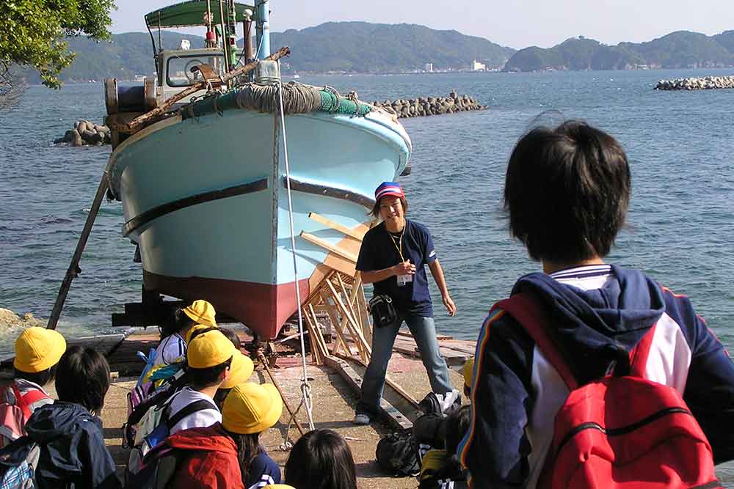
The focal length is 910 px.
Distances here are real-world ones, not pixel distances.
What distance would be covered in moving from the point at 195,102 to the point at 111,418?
298cm

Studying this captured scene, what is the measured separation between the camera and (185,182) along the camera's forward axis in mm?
8625

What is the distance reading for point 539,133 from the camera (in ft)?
6.61

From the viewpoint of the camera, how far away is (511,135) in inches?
2002

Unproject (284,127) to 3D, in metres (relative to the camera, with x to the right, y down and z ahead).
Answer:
(-0.72, -1.03, 7.99)

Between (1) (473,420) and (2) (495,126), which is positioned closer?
(1) (473,420)

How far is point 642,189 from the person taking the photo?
90.6ft

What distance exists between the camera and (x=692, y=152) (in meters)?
38.0

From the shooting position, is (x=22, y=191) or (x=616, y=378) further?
(x=22, y=191)

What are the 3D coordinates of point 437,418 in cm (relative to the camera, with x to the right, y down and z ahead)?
(29, 73, 381)

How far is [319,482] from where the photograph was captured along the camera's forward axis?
10.7 feet

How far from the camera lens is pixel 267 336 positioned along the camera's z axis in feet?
27.2

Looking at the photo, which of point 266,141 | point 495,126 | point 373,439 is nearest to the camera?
point 373,439

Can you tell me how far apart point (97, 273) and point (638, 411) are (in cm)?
1707

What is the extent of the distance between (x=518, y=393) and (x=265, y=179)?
6.48m

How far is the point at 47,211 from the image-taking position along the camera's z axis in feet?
85.4

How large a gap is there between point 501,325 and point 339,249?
695cm

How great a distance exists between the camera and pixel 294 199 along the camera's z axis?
827 cm

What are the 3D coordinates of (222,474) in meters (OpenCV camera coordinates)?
(-0.53, 0.84, 3.32)

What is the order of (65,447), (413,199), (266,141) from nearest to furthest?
(65,447) < (266,141) < (413,199)

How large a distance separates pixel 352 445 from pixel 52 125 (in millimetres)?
70395

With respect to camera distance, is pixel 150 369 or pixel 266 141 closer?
pixel 150 369

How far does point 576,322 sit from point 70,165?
40.3 meters
